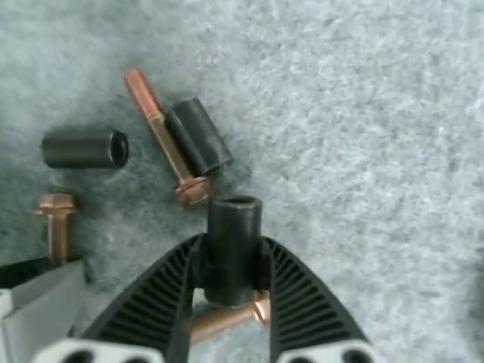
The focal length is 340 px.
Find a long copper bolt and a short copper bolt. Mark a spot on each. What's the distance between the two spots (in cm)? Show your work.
Long copper bolt: pixel (192, 190), depth: about 15.1 cm
Short copper bolt: pixel (56, 206), depth: about 15.7 cm
Difference across the image: about 6.4 cm
Depth difference = 15.7 - 15.1 = 0.6 cm
Total distance = sqrt(difference across the image^2 + depth difference^2) = sqrt(6.4^2 + 0.6^2) = 6.4 cm
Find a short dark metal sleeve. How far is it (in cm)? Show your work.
Location: (85, 149)
Edge pixels: (85, 130), (85, 168)
Apparent size = 168 - 130 = 38 px
Physical size: about 1.7 cm
Depth = focal length * physical size / apparent size = 340 * 1.7 / 38 = 15.2 cm
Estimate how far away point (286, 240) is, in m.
0.156
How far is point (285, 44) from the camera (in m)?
0.164
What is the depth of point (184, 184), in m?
0.151
